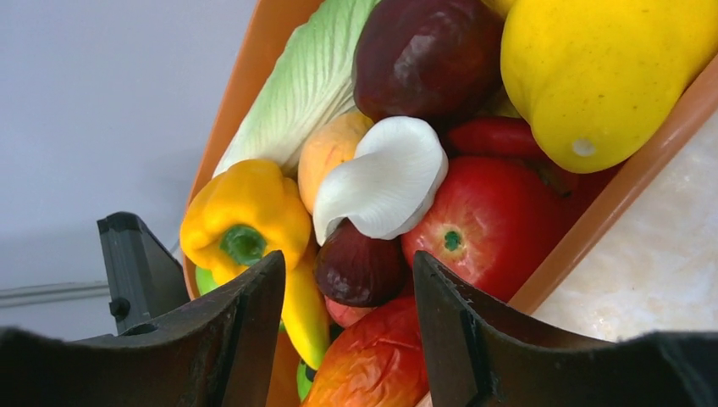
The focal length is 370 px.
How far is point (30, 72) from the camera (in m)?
0.387
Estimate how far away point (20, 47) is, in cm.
36.3
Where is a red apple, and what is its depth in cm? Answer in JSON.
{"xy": [492, 228], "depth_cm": 15.7}
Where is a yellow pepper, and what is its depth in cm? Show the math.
Location: (245, 220)
Edges: (180, 233), (304, 207)
Apparent size = sqrt((304 - 180)^2 + (233 - 207)^2) = 127 px
Real size: about 7.4 cm
Depth = focal length * real size / apparent size = 370 * 7.4 / 127 = 21.6 cm
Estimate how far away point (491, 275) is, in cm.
15.8
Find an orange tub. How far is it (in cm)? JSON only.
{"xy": [262, 37], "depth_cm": 28.5}
